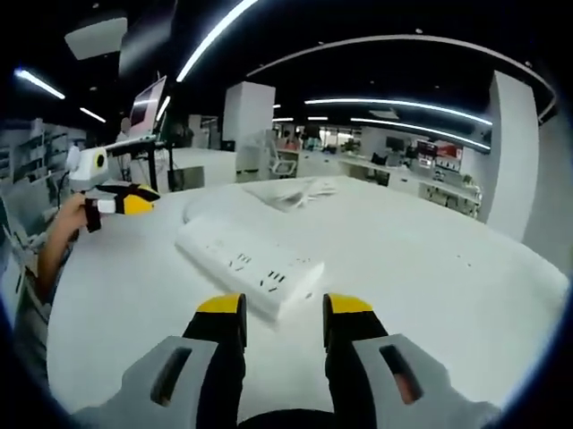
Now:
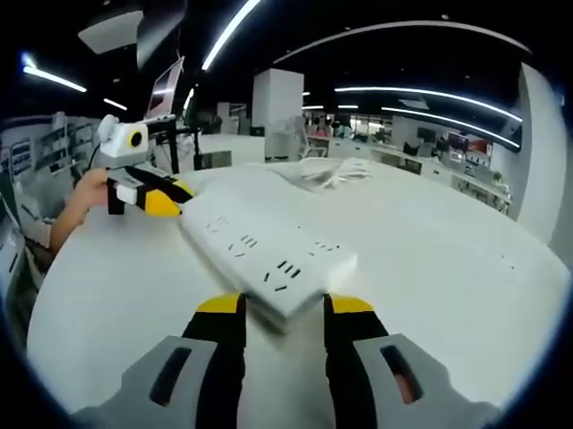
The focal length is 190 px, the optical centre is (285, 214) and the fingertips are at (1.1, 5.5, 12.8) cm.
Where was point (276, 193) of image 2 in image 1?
[254, 215]
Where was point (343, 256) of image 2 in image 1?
[312, 266]
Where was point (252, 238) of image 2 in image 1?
[246, 256]
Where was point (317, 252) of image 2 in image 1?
[294, 263]
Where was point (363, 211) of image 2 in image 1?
[331, 227]
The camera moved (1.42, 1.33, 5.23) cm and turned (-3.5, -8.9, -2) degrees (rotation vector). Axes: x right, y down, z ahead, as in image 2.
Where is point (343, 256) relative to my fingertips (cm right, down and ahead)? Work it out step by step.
In image 1: (312, 266)
Lens distortion: small
Corrected for the turn = (312, 266) rotated by (3.5, 8.9, 2) degrees = (341, 257)
Shift in x = 341 - 343 = -2 px, too small to triangulate
Depth by eye ~ 13.3 cm
Right of the camera ~ 4.3 cm
Down from the camera ~ 3.1 cm
From the fingertips = (right, down, depth) - fingertips = (4.3, 3.1, 13.3) - (1.1, 5.5, 12.8) = (3.2, -2.4, 0.5) cm
Between the fingers? no
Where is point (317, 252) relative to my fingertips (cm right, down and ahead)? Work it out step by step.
In image 1: (294, 263)
Lens distortion: small
Corrected for the turn = (294, 263) rotated by (3.5, 8.9, 2) degrees = (322, 252)
Shift in x = 322 - 317 = 5 px, too small to triangulate
Depth by eye ~ 13.5 cm
Right of the camera = (x - centre x) * depth / focal length = (317 - 285) * 13.5 / 190 = 2.3 cm
Down from the camera = (y - centre y) * depth / focal length = (252 - 214) * 13.5 / 190 = 2.7 cm
From the fingertips = (right, down, depth) - fingertips = (2.3, 2.7, 13.5) - (1.1, 5.5, 12.8) = (1.2, -2.8, 0.7) cm
Between the fingers? no
